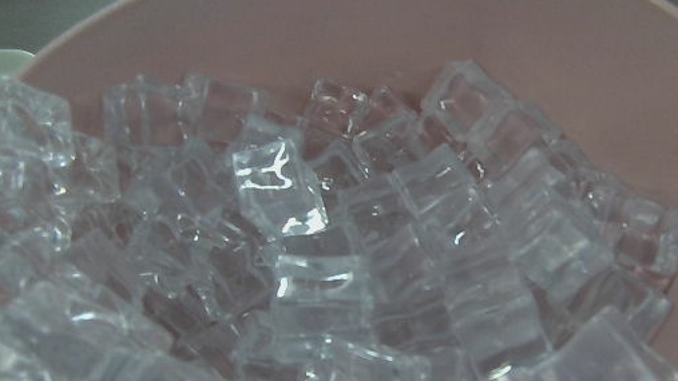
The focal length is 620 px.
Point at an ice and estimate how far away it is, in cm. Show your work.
Position in the image: (277, 186)
Opposite edges: (267, 144), (288, 234)
Size in the image = √((288 − 267)² + (234 − 144)²) = 92 px
True size ≈ 2.9 cm
Depth = focal length × true size / size in the image = 620 × 2.9 / 92 = 19.5 cm
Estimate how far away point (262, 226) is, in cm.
18.7
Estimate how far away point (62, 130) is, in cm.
16.0
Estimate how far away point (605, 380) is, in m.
0.118
